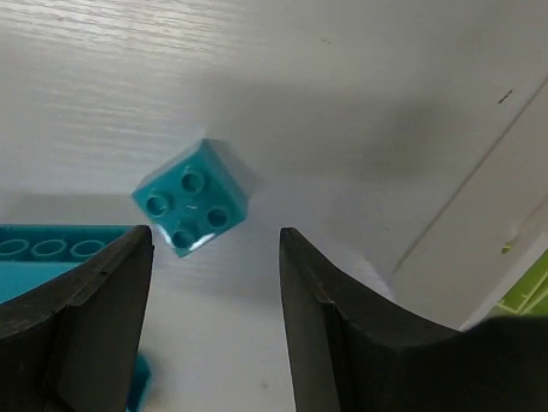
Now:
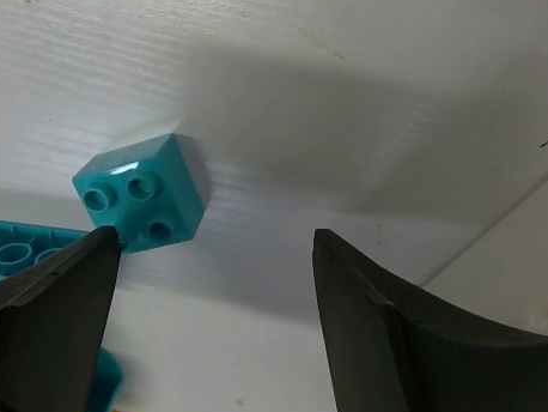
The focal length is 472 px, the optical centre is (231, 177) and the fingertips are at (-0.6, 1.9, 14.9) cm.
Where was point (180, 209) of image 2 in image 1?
[230, 197]
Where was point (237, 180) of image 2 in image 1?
[267, 171]
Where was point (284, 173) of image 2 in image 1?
[306, 160]
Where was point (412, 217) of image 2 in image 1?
[404, 182]
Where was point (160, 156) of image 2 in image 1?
[200, 157]
